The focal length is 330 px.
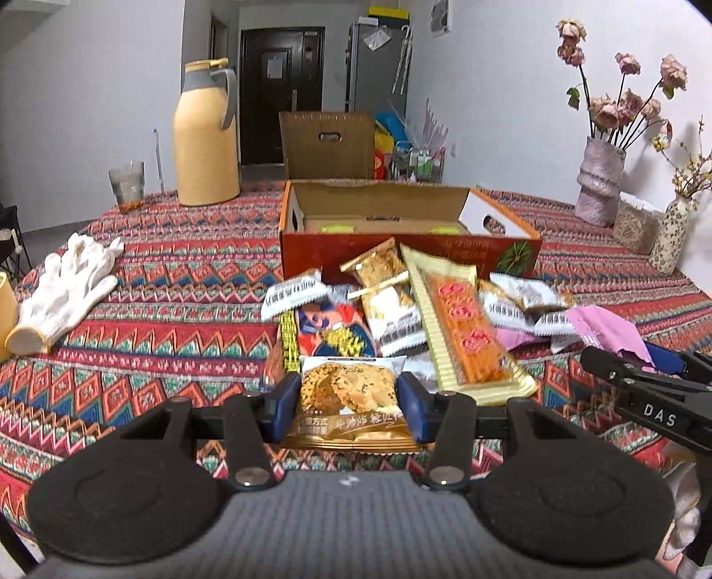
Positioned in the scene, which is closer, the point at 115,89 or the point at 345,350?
the point at 345,350

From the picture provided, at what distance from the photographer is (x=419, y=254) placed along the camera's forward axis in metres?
0.339

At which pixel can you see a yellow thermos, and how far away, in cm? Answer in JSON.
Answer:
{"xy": [205, 134], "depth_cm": 55.7}

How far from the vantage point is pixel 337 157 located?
4.136 ft

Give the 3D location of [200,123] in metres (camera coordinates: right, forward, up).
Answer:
(-0.296, 0.542, 0.342)

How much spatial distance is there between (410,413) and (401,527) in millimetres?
73

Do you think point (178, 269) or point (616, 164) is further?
point (616, 164)

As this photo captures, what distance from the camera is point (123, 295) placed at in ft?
1.132

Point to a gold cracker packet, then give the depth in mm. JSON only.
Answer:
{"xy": [349, 403], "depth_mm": 131}

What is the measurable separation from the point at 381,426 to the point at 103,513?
106 millimetres

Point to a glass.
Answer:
[127,187]

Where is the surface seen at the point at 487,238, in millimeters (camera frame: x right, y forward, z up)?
(160, 365, 70)

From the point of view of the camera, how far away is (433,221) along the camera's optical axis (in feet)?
1.928

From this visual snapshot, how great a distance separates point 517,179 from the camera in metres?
1.320

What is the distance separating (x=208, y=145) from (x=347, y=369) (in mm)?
616

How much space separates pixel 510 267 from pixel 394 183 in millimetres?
252

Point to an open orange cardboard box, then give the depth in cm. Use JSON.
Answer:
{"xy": [410, 223], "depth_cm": 57.2}

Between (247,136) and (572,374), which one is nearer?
(572,374)

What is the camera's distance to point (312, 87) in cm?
410.6

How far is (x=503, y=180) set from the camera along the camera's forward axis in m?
1.441

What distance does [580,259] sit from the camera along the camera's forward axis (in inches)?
20.19
